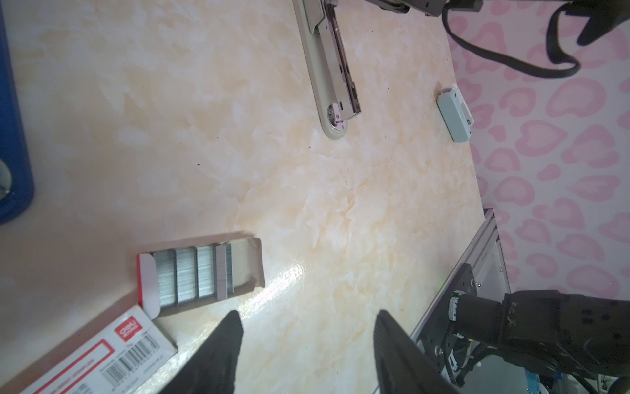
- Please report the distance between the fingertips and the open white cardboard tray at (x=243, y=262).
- 10.2 cm
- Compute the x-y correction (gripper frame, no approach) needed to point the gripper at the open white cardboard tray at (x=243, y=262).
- left: 5.1 cm; down: 3.9 cm
